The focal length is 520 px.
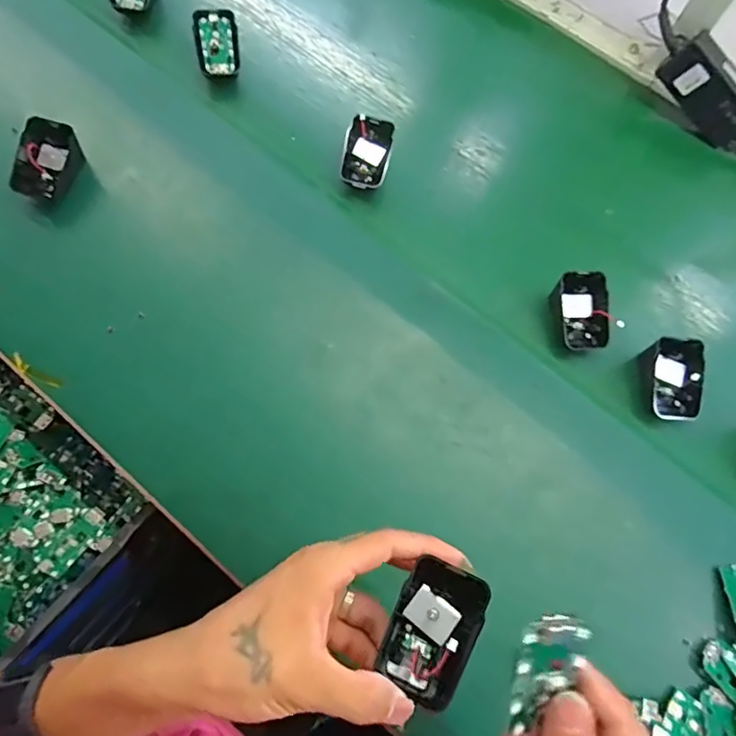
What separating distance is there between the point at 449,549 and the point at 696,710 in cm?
25.1

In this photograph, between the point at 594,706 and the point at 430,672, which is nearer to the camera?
the point at 594,706

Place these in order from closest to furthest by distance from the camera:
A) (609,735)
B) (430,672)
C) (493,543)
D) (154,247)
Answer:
(609,735), (430,672), (493,543), (154,247)

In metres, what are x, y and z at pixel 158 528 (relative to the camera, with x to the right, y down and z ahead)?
(-0.200, 0.154, 0.493)

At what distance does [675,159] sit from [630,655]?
558 mm

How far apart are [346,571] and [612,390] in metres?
0.315

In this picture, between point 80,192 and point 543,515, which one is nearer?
point 543,515

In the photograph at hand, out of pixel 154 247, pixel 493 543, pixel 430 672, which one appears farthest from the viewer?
pixel 154 247

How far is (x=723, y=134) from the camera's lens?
58.2 centimetres

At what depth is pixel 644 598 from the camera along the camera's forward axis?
0.402 meters

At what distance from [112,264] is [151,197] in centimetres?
7.7

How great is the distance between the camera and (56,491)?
0.477 meters

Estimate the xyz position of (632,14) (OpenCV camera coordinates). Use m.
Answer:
(0.345, -0.461, 0.673)

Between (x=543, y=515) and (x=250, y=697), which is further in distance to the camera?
(x=543, y=515)

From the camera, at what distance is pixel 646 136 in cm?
64.0

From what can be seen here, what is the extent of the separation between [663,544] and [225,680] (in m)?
0.345

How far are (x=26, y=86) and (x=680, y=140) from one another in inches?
28.15

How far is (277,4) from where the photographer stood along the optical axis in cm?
60.1

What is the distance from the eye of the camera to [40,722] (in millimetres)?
255

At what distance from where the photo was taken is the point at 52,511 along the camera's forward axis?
0.470m

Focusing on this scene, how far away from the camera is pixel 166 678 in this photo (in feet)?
0.794

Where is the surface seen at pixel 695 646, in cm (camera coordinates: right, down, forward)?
(24.4, 20.8, 39.0)

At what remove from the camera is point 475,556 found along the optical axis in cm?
41.5
